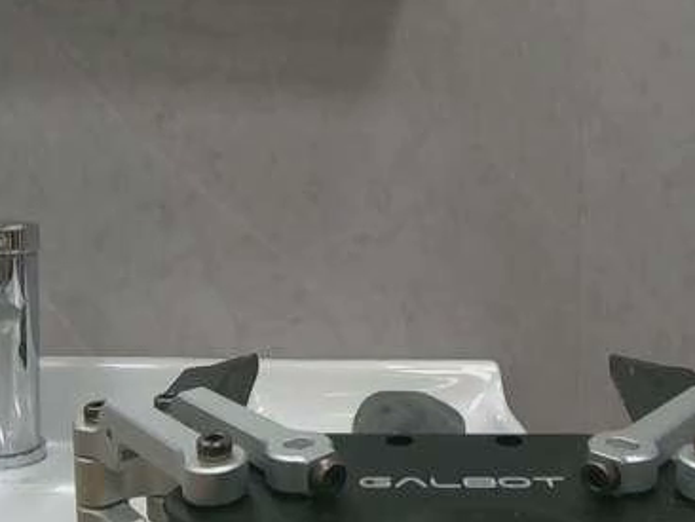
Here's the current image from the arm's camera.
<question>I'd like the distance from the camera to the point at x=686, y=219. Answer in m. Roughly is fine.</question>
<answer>0.68 m</answer>
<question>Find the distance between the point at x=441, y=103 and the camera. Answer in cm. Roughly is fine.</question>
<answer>67 cm</answer>
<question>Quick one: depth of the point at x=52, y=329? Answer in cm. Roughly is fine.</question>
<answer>68 cm</answer>
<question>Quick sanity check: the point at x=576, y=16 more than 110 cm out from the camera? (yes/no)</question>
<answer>no</answer>
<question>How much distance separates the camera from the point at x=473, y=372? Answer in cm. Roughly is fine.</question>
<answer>66 cm</answer>
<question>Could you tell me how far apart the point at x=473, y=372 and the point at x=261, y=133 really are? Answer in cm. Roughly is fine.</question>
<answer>29 cm</answer>
